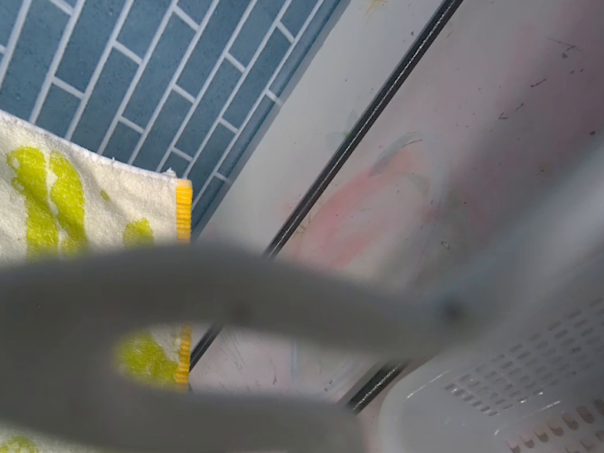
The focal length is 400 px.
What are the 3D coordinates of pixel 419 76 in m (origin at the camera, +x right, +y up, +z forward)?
(0.107, 0.131, 0.440)

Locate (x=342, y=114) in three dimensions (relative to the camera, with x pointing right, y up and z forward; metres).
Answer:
(0.038, 0.113, 0.484)

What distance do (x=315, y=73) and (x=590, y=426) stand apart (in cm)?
41.9

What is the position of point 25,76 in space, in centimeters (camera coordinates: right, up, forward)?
(-27.0, 13.8, 36.2)

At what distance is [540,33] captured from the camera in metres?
0.391

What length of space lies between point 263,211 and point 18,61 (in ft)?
0.984

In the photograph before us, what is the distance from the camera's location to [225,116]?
0.533 m

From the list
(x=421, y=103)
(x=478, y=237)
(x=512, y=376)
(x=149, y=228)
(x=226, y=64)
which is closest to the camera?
(x=512, y=376)

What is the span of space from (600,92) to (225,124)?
0.367 meters

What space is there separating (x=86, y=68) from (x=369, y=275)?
349 mm

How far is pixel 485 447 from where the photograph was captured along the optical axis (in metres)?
0.298

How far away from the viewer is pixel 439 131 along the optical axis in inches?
16.16

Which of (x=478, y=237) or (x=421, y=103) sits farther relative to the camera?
(x=421, y=103)

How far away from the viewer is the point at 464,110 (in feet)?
1.325

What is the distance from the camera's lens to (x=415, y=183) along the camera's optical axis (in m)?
0.408

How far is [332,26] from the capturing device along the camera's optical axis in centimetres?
53.9

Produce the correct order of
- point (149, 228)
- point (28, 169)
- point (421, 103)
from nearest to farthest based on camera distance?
point (28, 169)
point (149, 228)
point (421, 103)

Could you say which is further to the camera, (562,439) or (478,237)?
(478,237)

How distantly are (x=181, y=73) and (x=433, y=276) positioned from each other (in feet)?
1.120

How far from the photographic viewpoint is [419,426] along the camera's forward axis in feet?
0.851

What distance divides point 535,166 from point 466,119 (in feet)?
0.231

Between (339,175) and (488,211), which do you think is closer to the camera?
(488,211)

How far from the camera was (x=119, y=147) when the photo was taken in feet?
1.491
